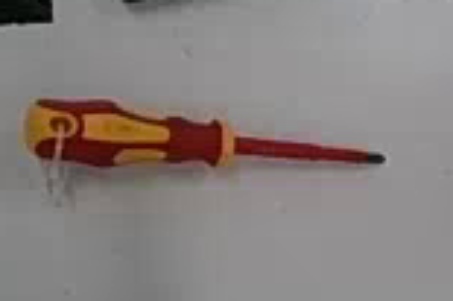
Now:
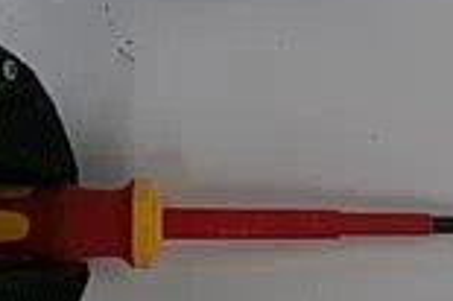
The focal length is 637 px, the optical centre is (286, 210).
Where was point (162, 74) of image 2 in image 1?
[208, 63]
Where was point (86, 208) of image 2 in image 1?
[193, 132]
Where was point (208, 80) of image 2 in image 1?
[233, 64]
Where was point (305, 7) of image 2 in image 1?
[275, 21]
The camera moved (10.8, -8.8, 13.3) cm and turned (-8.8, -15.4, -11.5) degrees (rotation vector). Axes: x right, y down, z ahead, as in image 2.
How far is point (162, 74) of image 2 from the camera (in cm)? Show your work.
Match in image 1: (208, 63)
Lens distortion: small
Corrected for the turn = (208, 63) rotated by (8.8, 15.4, 11.5) degrees = (423, -43)
Parallax in x = 423 - 162 = 261 px
Pixels from centre = 423 - 286 = 137 px
Depth = (focal length * move right - pixels from centre * move ahead) / parallax = (637 * 10.8 - 137 * 13.3) / 261 = (6879.6 - 1822.1) / 261 = 5057.5 / 261 = 19.4 cm
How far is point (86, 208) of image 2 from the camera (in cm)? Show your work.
Match in image 1: (193, 132)
Lens distortion: small
Corrected for the turn = (193, 132) rotated by (8.8, 15.4, 11.5) degrees = (392, 30)
Parallax in x = 392 - 86 = 306 px
Pixels from centre = 392 - 286 = 106 px
Depth = (focal length * move right - pixels from centre * move ahead) / parallax = (637 * 10.8 - 106 * 13.3) / 306 = (6879.6 - 1409.8) / 306 = 5469.8 / 306 = 17.9 cm
